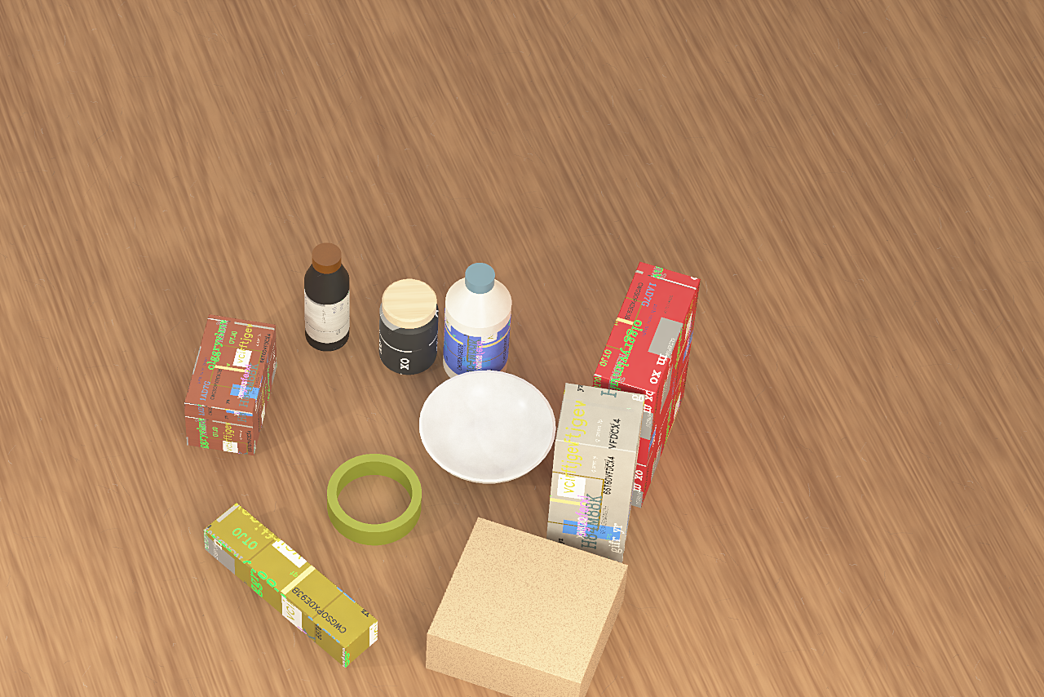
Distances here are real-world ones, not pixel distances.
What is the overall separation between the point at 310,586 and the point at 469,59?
0.740m

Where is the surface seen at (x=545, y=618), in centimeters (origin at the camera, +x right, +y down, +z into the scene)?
(2.2, 25.9, 312.1)

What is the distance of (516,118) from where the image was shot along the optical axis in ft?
11.755

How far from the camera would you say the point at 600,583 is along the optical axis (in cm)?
314.7

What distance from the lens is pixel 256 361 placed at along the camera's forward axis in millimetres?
3277

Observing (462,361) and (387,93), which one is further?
(387,93)

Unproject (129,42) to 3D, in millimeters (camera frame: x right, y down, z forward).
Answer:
(-439, -341, 3624)

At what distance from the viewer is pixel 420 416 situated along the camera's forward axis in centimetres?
329.3

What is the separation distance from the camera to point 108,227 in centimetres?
346.6

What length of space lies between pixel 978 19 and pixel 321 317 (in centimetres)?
88.4

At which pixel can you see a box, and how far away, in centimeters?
(594,469), 311.0 centimeters

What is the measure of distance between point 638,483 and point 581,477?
0.457ft

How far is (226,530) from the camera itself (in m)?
3.198

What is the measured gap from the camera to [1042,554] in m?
3.269

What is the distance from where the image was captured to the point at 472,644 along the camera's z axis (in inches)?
122.05

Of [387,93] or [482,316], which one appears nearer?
[482,316]

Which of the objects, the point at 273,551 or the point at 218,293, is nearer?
the point at 273,551

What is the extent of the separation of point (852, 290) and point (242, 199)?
26.08 inches

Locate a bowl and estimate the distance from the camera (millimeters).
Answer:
(487, 426), 3328 millimeters
